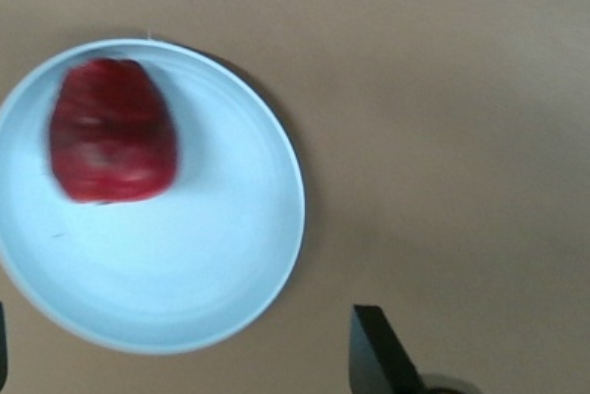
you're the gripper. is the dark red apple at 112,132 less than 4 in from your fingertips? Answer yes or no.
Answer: no
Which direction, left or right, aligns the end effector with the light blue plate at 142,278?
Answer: left
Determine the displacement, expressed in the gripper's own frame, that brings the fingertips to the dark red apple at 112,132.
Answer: 0.04 m to the left, 0.05 m up, 0.12 m forward
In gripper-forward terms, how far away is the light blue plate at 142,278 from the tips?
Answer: approximately 0.21 m
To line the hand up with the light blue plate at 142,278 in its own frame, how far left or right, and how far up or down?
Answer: 0.04 m to the left, 0.06 m down
